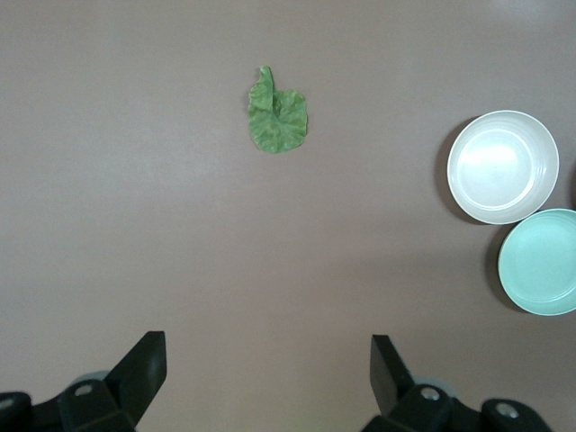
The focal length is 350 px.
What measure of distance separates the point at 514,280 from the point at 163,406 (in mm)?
708

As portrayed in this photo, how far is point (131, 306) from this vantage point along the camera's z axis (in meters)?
0.65

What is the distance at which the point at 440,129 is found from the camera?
0.62 metres

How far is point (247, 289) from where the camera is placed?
649 mm

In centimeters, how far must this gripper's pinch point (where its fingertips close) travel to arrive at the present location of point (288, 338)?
52.2

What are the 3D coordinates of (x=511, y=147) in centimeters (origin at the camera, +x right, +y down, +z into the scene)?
(39.0, -12.8, 61.1)

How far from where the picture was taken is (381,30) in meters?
0.60

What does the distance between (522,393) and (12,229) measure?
3.336 feet

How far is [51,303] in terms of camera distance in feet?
2.13

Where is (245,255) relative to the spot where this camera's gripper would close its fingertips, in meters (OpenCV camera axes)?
(-0.073, 0.003, 0.478)

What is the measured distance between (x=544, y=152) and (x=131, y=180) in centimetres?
73.1

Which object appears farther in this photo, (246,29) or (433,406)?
(246,29)

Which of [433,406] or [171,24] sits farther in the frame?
[171,24]

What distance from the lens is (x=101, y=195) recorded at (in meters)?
0.63

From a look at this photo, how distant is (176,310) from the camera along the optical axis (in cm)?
65.3

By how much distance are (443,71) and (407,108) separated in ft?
0.29

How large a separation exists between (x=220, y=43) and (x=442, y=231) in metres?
0.52

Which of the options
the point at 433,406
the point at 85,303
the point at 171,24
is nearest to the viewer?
the point at 433,406

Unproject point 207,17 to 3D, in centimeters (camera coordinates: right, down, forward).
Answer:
(-14.4, -34.9, 59.7)

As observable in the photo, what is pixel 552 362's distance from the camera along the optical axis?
66.9 cm

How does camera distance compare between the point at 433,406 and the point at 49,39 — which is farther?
the point at 49,39

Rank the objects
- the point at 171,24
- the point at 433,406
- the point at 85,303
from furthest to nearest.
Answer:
the point at 85,303 → the point at 171,24 → the point at 433,406

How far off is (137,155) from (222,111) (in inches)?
6.79

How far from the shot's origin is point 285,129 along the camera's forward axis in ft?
2.02

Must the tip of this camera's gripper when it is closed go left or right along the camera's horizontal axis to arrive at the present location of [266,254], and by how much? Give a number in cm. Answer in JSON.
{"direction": "left", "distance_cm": 3.4}

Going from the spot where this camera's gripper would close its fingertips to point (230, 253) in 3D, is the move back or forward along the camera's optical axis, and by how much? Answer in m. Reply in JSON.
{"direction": "forward", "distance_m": 0.477}

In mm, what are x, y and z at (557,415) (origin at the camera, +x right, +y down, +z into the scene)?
(523, 383, 681)
